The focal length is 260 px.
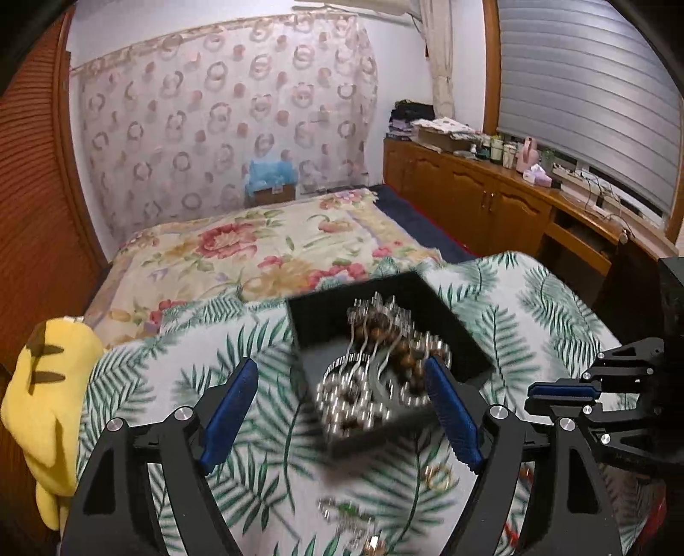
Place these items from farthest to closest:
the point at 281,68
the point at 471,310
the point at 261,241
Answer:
the point at 281,68 > the point at 261,241 > the point at 471,310

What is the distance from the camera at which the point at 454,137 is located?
4.298ft

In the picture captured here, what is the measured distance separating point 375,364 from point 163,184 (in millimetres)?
2005

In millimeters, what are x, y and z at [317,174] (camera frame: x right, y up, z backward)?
(-185, 912, -1921)

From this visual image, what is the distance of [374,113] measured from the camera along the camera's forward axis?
1.785 meters

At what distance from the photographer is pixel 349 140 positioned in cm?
182.2

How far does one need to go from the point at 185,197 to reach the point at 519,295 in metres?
2.035

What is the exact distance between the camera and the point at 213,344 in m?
0.243

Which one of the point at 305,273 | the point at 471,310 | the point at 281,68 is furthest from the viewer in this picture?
the point at 281,68

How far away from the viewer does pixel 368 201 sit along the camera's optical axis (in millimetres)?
1284

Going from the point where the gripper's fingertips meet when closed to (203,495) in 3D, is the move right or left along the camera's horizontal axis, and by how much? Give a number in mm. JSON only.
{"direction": "left", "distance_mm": 32}

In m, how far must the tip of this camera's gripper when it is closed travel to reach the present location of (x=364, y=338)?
0.102

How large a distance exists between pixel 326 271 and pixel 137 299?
2.108 feet

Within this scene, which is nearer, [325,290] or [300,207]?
[325,290]

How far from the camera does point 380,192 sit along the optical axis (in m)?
1.361

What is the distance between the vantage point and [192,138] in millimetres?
1389

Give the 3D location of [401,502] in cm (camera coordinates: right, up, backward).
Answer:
(4.2, -14.8, -13.7)

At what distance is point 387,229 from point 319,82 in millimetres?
1390

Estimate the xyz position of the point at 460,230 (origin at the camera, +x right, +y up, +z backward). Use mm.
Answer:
(753, 382, -1520)

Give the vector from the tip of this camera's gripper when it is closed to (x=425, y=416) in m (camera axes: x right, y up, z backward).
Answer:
(0.057, -0.050, -0.027)

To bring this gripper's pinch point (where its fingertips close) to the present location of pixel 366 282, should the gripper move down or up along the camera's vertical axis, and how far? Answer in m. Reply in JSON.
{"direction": "up", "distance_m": 0.043}

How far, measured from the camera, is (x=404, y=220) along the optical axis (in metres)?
1.114

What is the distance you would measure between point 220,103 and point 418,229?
5.165 feet

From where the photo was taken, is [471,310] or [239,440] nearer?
[239,440]

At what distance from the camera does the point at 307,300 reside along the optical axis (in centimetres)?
22.2

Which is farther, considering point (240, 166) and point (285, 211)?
point (240, 166)

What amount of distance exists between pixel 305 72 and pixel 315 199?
1.127 metres
